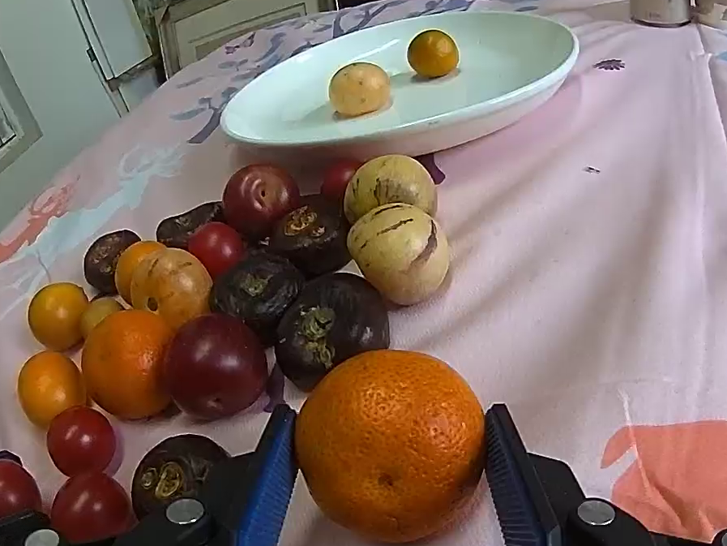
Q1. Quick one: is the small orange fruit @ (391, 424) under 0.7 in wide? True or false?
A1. False

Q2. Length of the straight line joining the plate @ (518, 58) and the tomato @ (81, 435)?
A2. Roughly 14.3 in

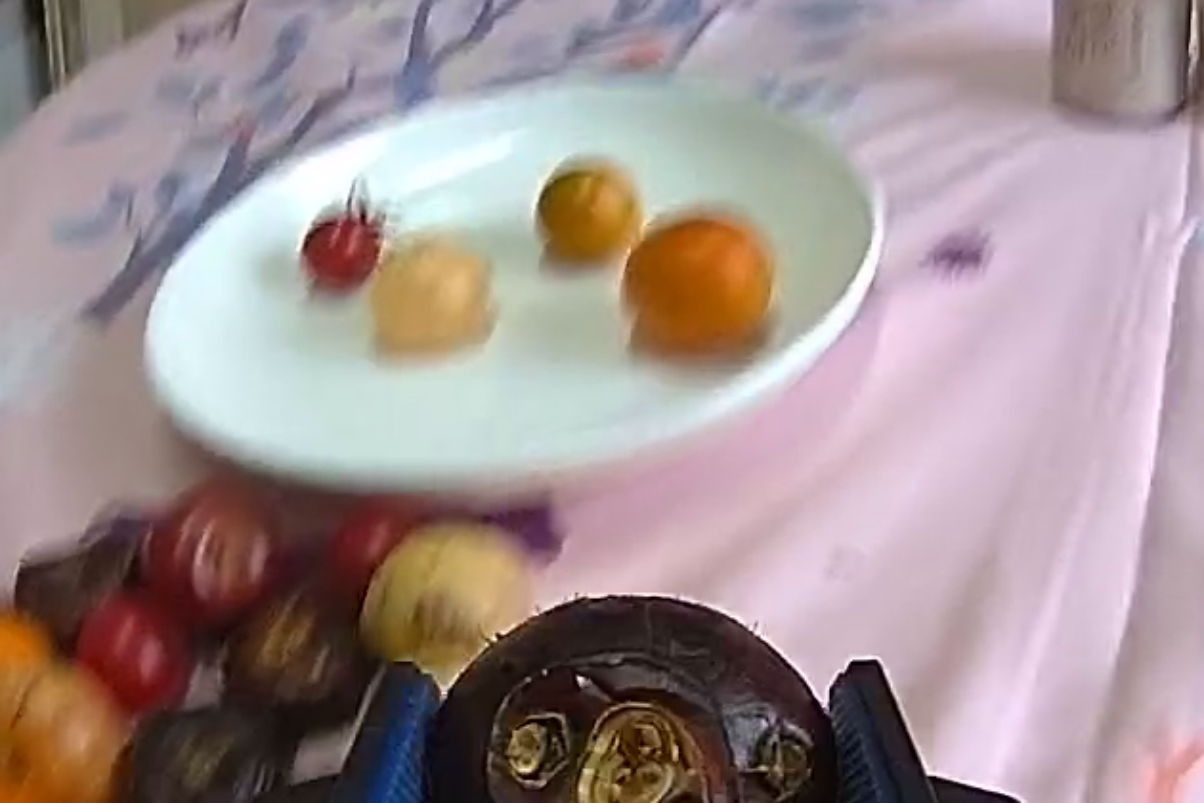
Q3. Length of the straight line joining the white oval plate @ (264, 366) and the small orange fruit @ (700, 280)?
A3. Roughly 6.3 in

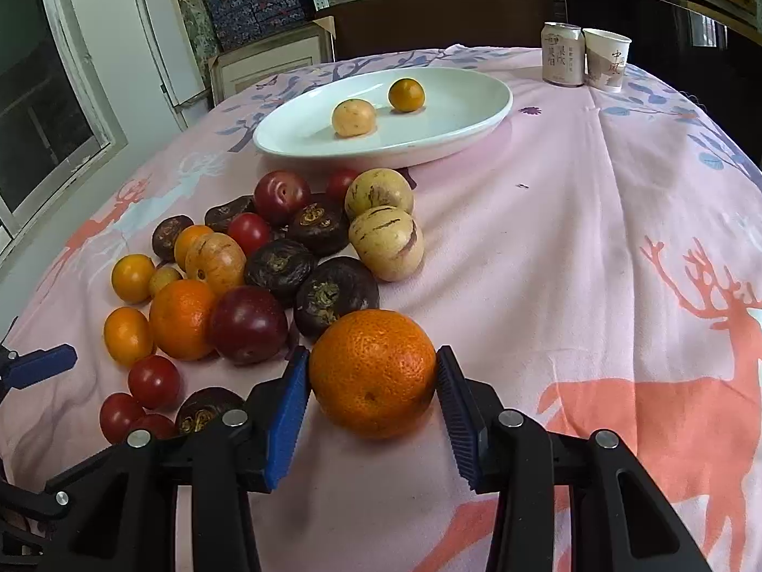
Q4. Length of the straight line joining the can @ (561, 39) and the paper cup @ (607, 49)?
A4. Roughly 2.5 in

